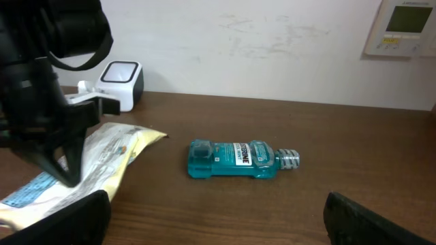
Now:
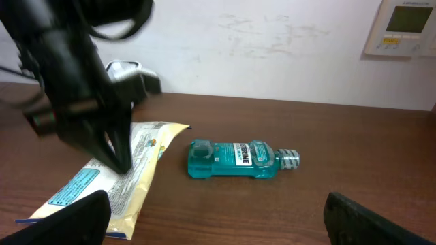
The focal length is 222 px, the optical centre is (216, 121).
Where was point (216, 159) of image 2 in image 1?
[216, 159]
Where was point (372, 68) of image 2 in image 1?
[372, 68]
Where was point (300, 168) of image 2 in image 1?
[300, 168]
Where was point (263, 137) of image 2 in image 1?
[263, 137]
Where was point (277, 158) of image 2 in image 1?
[277, 158]
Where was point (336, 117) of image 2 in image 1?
[336, 117]
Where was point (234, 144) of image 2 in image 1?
[234, 144]
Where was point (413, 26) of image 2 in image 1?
[412, 26]
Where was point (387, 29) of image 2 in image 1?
[387, 29]
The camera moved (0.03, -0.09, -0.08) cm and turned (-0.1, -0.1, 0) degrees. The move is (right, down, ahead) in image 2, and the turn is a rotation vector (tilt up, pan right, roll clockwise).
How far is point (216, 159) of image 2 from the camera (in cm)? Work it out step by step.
Match in image 1: (216, 159)
Lens distortion: small
With the camera's turn undone = (216, 159) rotated by (0.1, 0.1, 0) degrees = (216, 159)
Parallax in x = 216 - 216 = 0 px, too small to triangulate
Depth ~ 33.1 cm
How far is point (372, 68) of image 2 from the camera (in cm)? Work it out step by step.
Match in image 1: (372, 68)
Lens distortion: small
With the camera's turn undone = (372, 68) rotated by (0.1, 0.1, 0) degrees = (373, 68)
Parallax in x = 373 - 372 = 1 px, too small to triangulate
Depth ~ 56.6 cm
